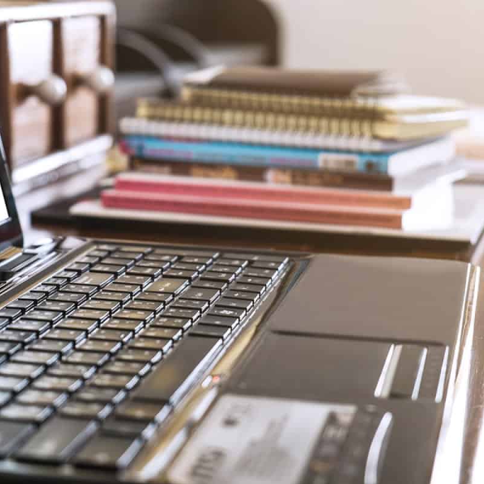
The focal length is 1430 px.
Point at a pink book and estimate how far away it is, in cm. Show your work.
Position in the image: (273, 210)
Opposite edges: (101, 198), (448, 221)
Size in the image = sqrt((448 - 101)^2 + (221 - 198)^2) = 348 px
Real size ≈ 23.3 cm
Distance = focal length * real size / size in the image = 1430 * 23.3 / 348 = 95.7 cm
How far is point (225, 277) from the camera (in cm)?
78.5
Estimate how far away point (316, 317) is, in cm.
73.3
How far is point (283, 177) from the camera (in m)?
1.024
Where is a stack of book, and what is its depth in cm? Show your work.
Position in the image: (294, 149)
Opposite edges: (122, 146), (451, 152)
Size in the image = sqrt((451 - 122)^2 + (152 - 146)^2) = 329 px
Real size ≈ 23.8 cm
Distance = focal length * real size / size in the image = 1430 * 23.8 / 329 = 103.4 cm
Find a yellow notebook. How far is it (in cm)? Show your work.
Position in the image: (311, 121)
Opposite edges: (136, 113), (466, 124)
Size in the image = sqrt((466 - 136)^2 + (124 - 113)^2) = 330 px
Real size ≈ 24.1 cm
Distance = focal length * real size / size in the image = 1430 * 24.1 / 330 = 104.4 cm
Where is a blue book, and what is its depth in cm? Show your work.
Position in the image: (290, 156)
Opposite edges: (124, 150), (450, 159)
Size in the image = sqrt((450 - 124)^2 + (159 - 150)^2) = 326 px
Real size ≈ 23.7 cm
Distance = focal length * real size / size in the image = 1430 * 23.7 / 326 = 104.0 cm
